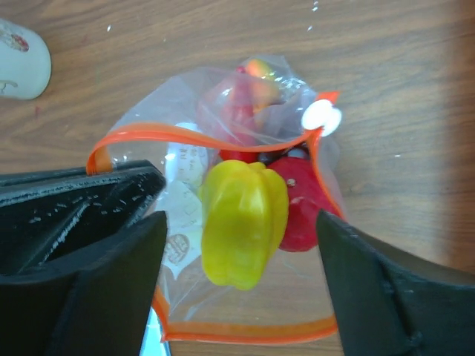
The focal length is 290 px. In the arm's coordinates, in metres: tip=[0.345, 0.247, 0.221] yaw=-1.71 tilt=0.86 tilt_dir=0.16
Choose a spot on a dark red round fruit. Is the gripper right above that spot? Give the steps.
Dark red round fruit: at (307, 198)
Spot straight below the gripper: (246, 214)
Error right in the picture ≈ 0.026 m
Error up in the picture ≈ 0.003 m
Picture right, in the arm's axes = (cos(yaw), sin(yaw)) = (cos(-1.71), sin(-1.71)) = (-0.139, -0.990)
Picture up, in the arm's axes = (-sin(yaw), cos(yaw)) = (0.990, -0.139)
Move = error right * picture right + error up * picture up = 0.026 * (-0.139, -0.990) + 0.003 * (0.990, -0.139) = (-0.001, -0.026) m
New position = tip + move = (0.345, 0.247) + (-0.001, -0.026) = (0.344, 0.221) m
Distance to move = sqrt((-0.001)^2 + (-0.026)^2) = 0.026 m
Lined up (within 0.02 m)? 0.026 >= 0.02, so no
